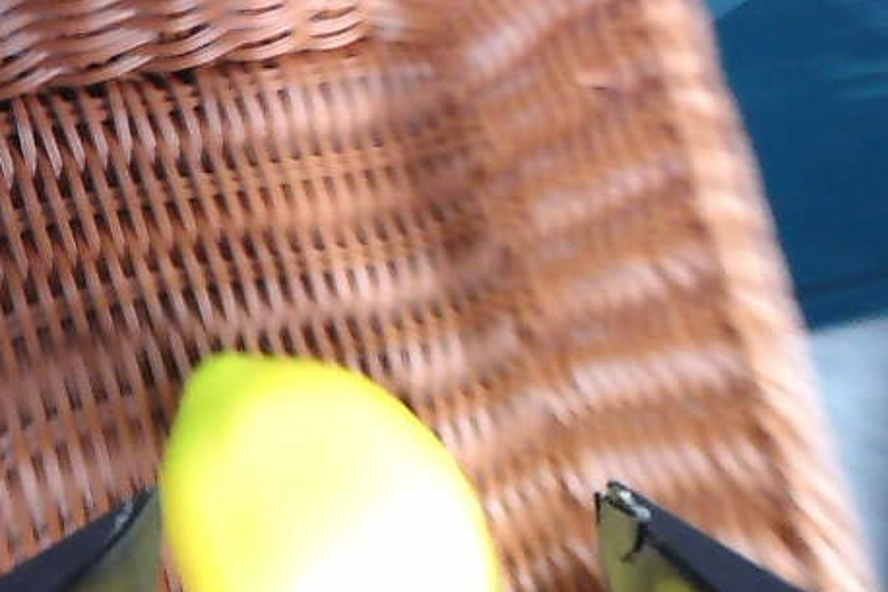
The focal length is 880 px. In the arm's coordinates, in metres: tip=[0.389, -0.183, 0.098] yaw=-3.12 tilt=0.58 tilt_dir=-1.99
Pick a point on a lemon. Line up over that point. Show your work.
Lemon: at (332, 554)
Spot straight below the gripper: (345, 509)
Offset right in the image ≈ -0.002 m
Offset up in the image ≈ -0.008 m
Image right, in the arm's axes = (cos(yaw), sin(yaw)) = (cos(-3.12), sin(-3.12)) = (-1.000, -0.022)
Image up, in the arm's axes = (-sin(yaw), cos(yaw)) = (0.022, -1.000)
Move = offset right × image right + offset up × image up = -0.002 × (-1.000, -0.022) + (-0.008) × (0.022, -1.000) = (0.002, 0.008) m
New position = tip + move = (0.389, -0.183) + (0.002, 0.008) = (0.391, -0.175) m
Length of the move = √(0.002² + 0.008²) = 0.008 m
Already lined up (within 0.02 m)? 0.008 < 0.02, so yes
